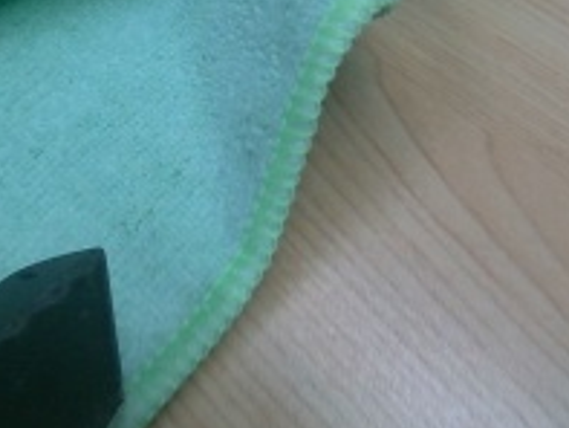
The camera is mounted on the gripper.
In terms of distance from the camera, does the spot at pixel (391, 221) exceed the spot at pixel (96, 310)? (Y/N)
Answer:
Y
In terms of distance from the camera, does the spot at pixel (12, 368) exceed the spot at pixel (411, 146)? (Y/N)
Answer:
N
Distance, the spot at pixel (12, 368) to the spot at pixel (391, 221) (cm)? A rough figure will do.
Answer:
Roughly 7 centimetres
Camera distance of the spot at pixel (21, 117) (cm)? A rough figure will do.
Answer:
Roughly 12 centimetres
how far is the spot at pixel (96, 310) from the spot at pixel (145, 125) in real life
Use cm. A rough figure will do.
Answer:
Roughly 4 centimetres
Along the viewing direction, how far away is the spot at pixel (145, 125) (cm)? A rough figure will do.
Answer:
Roughly 12 centimetres
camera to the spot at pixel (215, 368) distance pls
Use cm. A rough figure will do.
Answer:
Roughly 10 centimetres
